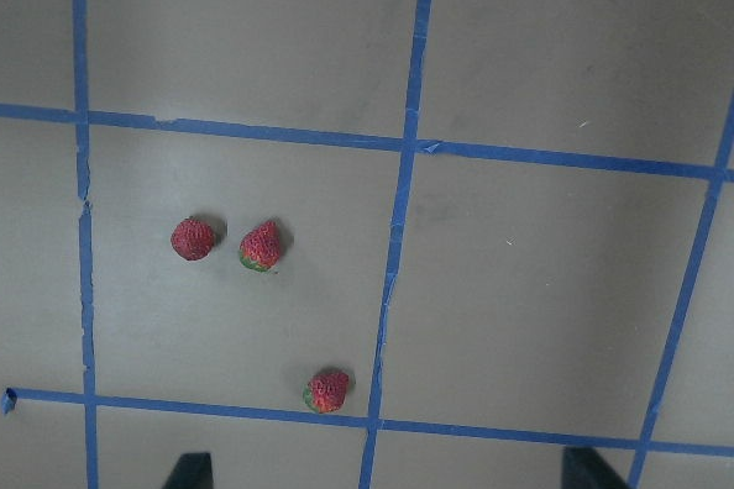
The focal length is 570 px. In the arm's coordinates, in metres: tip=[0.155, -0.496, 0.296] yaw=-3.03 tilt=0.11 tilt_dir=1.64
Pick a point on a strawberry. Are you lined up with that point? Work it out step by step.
Strawberry: pixel (194, 236)
Going straight down, the gripper lands at: (360, 250)
Gap right in the image ~ -0.123 m
Gap up in the image ~ 0.019 m
Image right, in the arm's axes = (cos(yaw), sin(yaw)) = (cos(-3.03), sin(-3.03)) = (-0.994, -0.111)
Image up, in the arm's axes = (-sin(yaw), cos(yaw)) = (0.111, -0.994)
Move = gap right * image right + gap up * image up = -0.123 * (-0.994, -0.111) + 0.019 * (0.111, -0.994) = (0.124, -0.005) m
New position = tip + move = (0.155, -0.496) + (0.124, -0.005) = (0.279, -0.501) m
Length of the move = sqrt(0.124**2 + (-0.005)**2) = 0.124 m
Lined up (within 0.02 m)? 0.124 >= 0.02, so no
